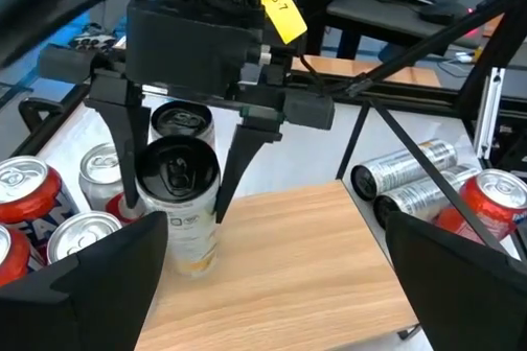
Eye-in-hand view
Tell me the distance from the viewpoint to the shelf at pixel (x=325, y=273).
=> 36.4 centimetres.
How far back from the lens is the black-topped can?
=> 22.0 centimetres.
Tell me how wide the black-topped can is.
=> 4.6 centimetres.
